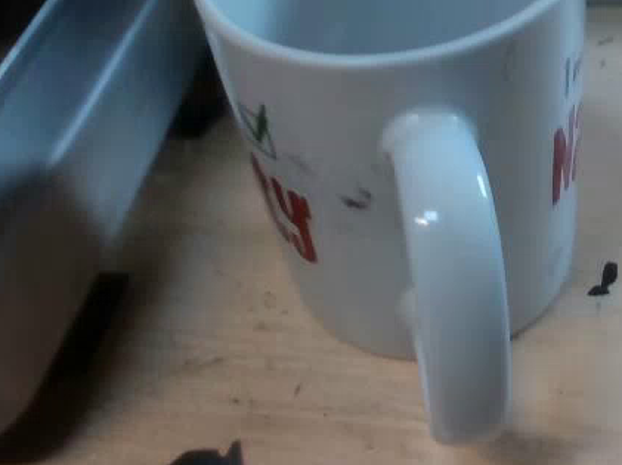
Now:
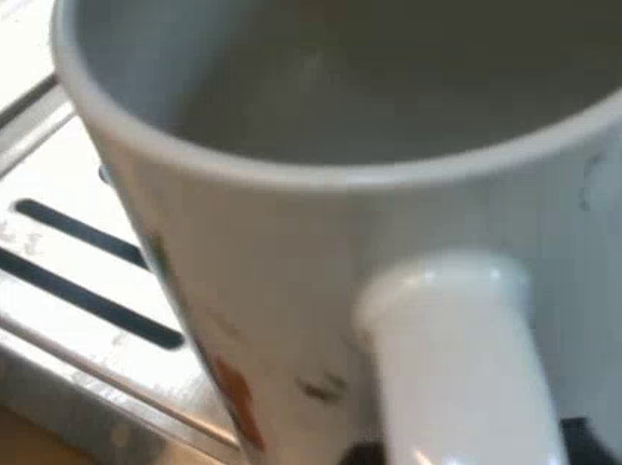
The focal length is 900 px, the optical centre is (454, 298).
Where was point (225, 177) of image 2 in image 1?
moved
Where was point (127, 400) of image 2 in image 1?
out of view
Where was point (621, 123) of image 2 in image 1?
moved
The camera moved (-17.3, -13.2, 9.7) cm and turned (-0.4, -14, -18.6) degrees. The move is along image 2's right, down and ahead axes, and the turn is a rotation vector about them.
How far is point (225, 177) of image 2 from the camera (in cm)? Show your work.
Match in image 1: it moved, so can't triangulate
Depth ≈ 9.5 cm
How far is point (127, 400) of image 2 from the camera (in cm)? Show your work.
Match in image 1: out of view, so can't triangulate
Depth ≈ 19.6 cm
